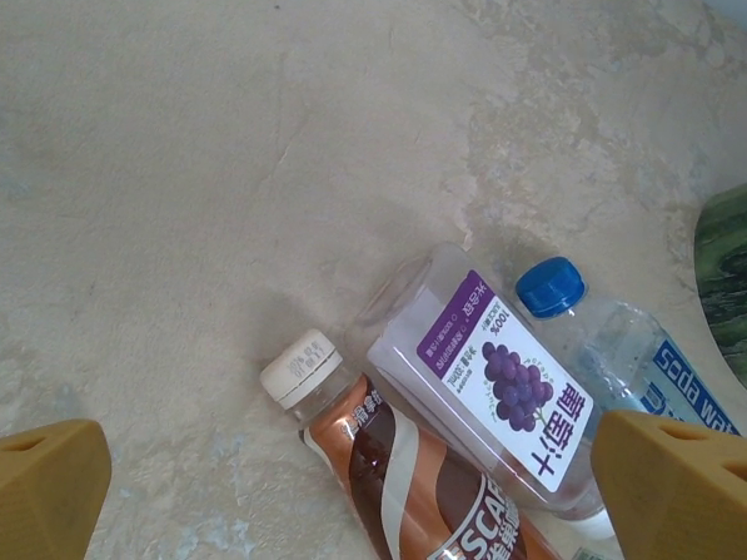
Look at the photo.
Query: If I stand where the camera is, which way do I move my hand to go from the grape-juice bottle at (437, 331) to the blue-capped bottle at (614, 348), right or left?
A. left B. right
Result: B
Query: Knock the brown bottle at (426, 506) into the white cap at (300, 368): which way does the white cap at (300, 368) go on camera, left or right?
A. right B. left
Result: B
Query: Would moving the blue-capped bottle at (614, 348) leftward in the camera view bring it horizontally closer to the grape-juice bottle at (437, 331)?
A. yes B. no
Result: A
Query: Turn the image a quarter turn anticlockwise: which of the brown bottle at (426, 506) or the grape-juice bottle at (437, 331) is then nearer the right-hand edge?
A. the grape-juice bottle B. the brown bottle
Result: B
Query: A scan reads the image's pixels row by row starting from the top. Which does it reach first, the brown bottle at (426, 506) or the grape-juice bottle at (437, 331)?
A. the brown bottle B. the grape-juice bottle
Result: B
